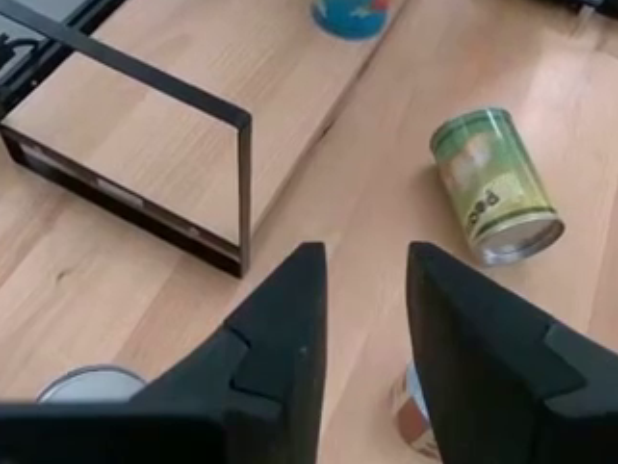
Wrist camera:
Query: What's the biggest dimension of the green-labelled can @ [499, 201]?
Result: It measures roughly 0.112 meters.
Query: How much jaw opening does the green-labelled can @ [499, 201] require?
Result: 0.063 meters, roughly.
